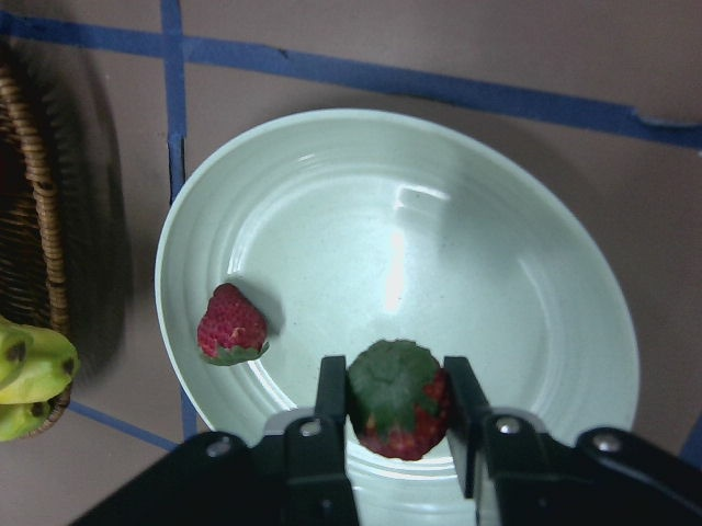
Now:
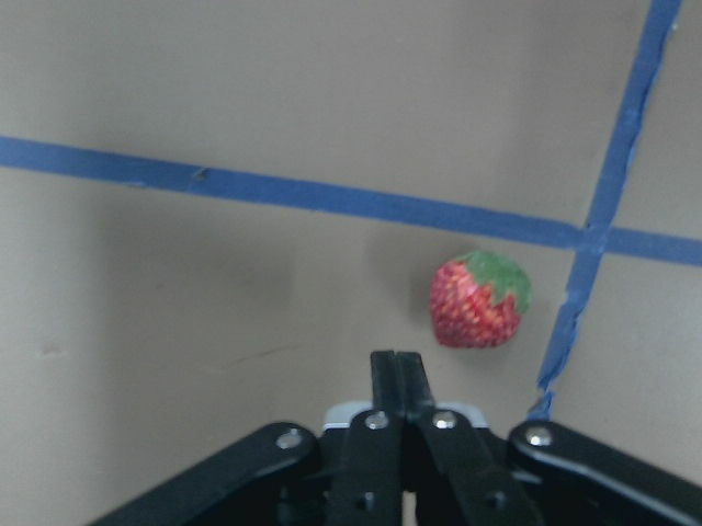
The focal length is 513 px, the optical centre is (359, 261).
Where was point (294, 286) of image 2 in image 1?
out of view
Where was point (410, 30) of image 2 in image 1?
out of view
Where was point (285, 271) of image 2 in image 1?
out of view
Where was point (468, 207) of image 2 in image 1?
out of view
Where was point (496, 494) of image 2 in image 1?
on the gripper
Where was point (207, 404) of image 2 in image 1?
out of view
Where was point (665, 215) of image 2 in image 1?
out of view
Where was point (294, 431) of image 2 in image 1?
on the gripper
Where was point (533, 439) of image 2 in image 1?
on the gripper
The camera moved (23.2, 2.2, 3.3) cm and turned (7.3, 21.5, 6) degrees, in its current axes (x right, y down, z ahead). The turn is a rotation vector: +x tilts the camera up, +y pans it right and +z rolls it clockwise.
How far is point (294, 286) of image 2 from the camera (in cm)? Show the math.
Match in image 1: out of view, so can't triangulate
Depth ≈ 18.3 cm
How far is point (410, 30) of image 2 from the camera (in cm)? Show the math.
Match in image 1: out of view, so can't triangulate
Depth ≈ 16.0 cm
